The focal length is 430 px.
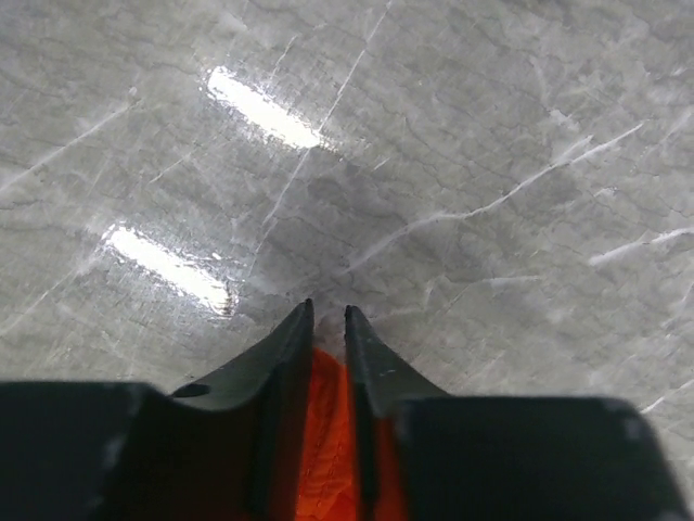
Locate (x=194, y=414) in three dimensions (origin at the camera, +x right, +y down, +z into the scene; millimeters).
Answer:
(-15, 15, 43)

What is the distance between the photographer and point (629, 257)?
17.6 centimetres

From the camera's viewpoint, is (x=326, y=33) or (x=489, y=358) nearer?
(x=326, y=33)

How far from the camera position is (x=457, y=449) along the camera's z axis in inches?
1.21

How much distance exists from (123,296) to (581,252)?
180 millimetres

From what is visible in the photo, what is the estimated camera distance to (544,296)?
0.573 feet

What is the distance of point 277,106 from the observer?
0.485ft

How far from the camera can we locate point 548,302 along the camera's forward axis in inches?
6.90

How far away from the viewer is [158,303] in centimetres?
15.6

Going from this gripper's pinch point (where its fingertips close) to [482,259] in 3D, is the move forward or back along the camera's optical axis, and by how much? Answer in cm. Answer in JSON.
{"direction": "forward", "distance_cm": 1.9}

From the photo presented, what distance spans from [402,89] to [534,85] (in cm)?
5.0

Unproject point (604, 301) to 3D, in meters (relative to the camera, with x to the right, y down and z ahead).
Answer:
(0.110, 0.016, 0.179)

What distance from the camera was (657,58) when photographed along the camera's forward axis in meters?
0.161

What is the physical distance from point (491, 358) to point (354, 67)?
0.415 ft

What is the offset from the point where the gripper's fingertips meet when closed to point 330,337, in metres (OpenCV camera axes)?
(0.000, 0.011, 0.017)

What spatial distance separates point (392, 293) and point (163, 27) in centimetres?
12.2

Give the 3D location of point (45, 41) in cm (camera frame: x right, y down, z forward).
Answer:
(-9.7, -7.1, 13.5)

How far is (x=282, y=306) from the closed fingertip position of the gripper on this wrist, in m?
0.022

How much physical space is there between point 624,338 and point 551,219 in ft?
0.214

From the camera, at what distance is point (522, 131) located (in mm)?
160

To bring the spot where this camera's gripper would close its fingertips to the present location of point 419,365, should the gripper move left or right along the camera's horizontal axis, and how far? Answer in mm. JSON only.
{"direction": "right", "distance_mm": 36}

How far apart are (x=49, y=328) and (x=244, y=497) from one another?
5.06 inches

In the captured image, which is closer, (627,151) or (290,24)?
(290,24)

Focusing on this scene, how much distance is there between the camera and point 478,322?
6.82 inches

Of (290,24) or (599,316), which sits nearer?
(290,24)
